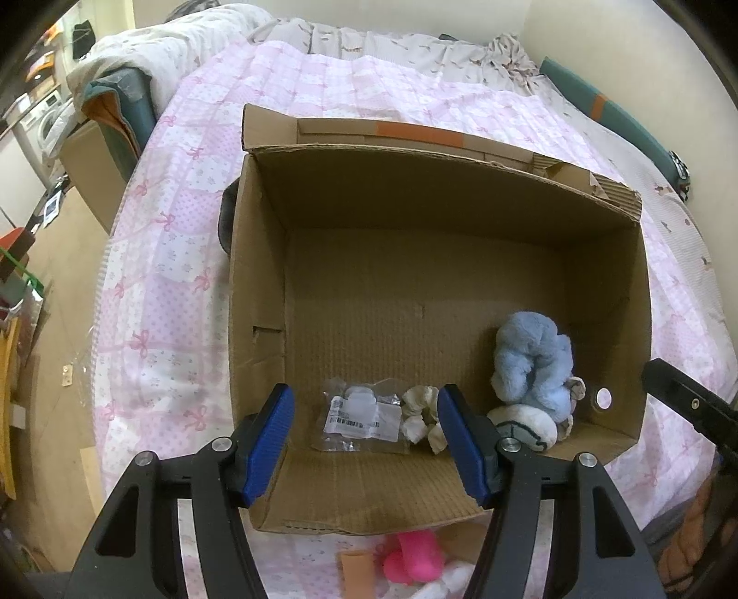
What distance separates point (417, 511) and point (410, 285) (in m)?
0.157

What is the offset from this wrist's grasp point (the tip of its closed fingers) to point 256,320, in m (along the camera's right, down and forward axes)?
(-0.053, -0.031, 0.002)

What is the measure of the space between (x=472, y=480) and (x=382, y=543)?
0.496 feet

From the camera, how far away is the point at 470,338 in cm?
21.6

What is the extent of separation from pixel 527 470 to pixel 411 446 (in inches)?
5.63

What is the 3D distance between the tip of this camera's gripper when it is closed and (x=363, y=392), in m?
0.066

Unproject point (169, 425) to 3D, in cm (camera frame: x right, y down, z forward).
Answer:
(-15.1, 8.7, 16.8)

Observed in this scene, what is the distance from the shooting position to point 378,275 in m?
0.213

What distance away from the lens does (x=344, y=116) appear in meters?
0.405

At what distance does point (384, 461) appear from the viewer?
0.181m

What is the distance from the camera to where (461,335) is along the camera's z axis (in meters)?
0.215

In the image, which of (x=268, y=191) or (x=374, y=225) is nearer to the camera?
(x=268, y=191)

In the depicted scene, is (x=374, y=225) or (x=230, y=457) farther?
(x=374, y=225)

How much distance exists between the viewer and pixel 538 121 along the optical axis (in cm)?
51.6

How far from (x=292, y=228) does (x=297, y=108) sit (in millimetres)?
369

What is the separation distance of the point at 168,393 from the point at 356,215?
0.202 meters

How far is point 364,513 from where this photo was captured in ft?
0.388

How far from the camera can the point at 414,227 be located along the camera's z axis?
211mm

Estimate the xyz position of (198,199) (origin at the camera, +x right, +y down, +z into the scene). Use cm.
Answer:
(-19.3, -13.1, 26.7)

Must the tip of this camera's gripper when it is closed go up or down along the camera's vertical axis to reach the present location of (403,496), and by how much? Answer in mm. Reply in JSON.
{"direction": "down", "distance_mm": 68}

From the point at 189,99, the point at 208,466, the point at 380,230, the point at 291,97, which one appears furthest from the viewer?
the point at 291,97

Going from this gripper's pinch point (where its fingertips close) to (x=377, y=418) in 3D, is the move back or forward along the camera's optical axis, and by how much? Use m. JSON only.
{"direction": "forward", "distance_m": 0.064}

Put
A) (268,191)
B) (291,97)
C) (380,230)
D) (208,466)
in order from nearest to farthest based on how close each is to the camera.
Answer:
(208,466), (268,191), (380,230), (291,97)

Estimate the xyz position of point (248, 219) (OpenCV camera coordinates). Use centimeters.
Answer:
(-5.2, -4.2, 11.4)

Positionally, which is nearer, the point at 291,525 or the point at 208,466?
the point at 208,466

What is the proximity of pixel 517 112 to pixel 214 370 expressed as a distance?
83.3 centimetres

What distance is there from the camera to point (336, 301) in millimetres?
208
